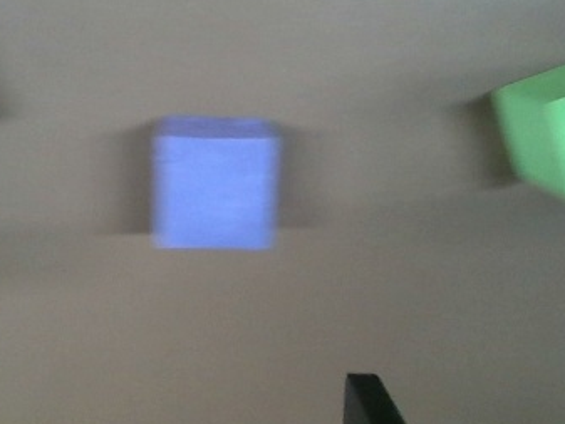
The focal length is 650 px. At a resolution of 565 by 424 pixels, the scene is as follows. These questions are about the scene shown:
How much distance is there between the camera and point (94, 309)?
413 mm

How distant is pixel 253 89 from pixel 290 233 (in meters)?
0.10

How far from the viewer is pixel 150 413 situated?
442mm

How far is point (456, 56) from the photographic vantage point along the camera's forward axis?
404 millimetres

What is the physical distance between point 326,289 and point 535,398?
0.565ft

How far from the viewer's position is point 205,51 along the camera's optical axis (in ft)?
1.24

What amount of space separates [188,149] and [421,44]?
0.16m

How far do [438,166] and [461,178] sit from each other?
0.02 metres

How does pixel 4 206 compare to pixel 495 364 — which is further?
pixel 495 364

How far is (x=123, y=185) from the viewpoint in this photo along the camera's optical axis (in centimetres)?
39.3

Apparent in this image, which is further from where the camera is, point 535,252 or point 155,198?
point 535,252

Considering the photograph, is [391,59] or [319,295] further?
[319,295]

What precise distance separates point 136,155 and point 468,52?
0.692 feet

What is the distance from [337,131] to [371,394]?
0.28 metres

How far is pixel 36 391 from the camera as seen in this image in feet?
1.39

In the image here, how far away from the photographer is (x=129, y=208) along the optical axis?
39.8cm

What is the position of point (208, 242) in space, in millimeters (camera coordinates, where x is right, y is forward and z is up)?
(-40, 347, -16)

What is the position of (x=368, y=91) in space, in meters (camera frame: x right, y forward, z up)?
(0.051, 0.401, 0.074)

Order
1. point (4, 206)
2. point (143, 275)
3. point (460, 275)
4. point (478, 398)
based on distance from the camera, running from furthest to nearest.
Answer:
point (478, 398) > point (460, 275) > point (143, 275) > point (4, 206)

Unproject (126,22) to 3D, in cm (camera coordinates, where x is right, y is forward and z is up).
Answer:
(-9.1, 36.5, 11.1)

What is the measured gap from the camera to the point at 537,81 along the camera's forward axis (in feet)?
1.32

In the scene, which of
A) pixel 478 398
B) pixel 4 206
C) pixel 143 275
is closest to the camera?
pixel 4 206

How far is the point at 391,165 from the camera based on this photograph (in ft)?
1.37
